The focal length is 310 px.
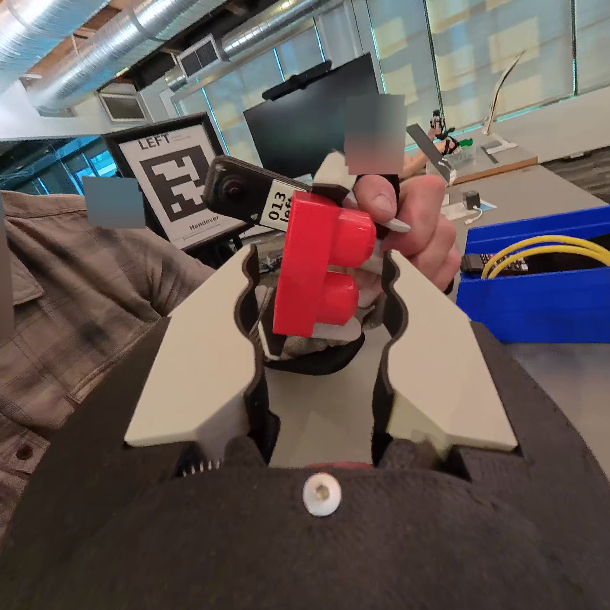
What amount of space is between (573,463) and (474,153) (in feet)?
7.16

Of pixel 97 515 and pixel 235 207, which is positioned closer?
pixel 97 515

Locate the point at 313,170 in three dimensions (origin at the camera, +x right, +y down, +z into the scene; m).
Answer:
(0.125, -1.734, 3.841)

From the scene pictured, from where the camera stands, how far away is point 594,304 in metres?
0.32

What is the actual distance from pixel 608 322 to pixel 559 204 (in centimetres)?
80.1

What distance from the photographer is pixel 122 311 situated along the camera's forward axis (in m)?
0.39

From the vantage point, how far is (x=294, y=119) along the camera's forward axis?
3624 millimetres

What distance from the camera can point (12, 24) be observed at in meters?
2.68

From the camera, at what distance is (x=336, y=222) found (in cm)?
13.2

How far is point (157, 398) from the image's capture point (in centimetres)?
7.2

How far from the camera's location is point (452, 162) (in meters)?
1.78

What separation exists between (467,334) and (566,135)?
534.8 centimetres

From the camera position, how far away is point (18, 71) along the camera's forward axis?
3.21m

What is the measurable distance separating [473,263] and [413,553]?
20.97 inches

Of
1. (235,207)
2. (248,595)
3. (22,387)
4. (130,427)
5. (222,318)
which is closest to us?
(248,595)

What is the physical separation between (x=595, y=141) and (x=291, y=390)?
529.8 cm

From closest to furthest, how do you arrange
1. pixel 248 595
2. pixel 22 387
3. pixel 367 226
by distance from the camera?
pixel 248 595 < pixel 367 226 < pixel 22 387

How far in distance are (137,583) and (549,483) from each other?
2.59 inches

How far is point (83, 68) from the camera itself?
3.52 m

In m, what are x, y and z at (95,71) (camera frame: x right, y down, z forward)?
(-2.434, -2.757, 3.571)

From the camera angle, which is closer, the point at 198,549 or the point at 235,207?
the point at 198,549

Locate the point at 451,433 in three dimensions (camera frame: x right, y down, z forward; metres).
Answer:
(0.030, 0.025, 0.063)

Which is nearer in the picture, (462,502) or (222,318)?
(462,502)
